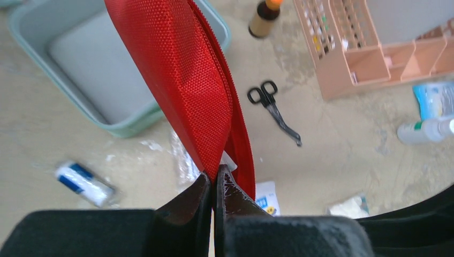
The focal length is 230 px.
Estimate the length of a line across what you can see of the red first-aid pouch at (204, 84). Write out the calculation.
Actual size ≈ 3.7 cm
Endpoints: (161, 109), (229, 71)
Apparent size = sqrt((229 - 161)^2 + (109 - 71)^2) = 78 px
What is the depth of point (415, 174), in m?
0.490
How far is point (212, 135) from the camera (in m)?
0.112
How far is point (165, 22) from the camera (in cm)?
8.6
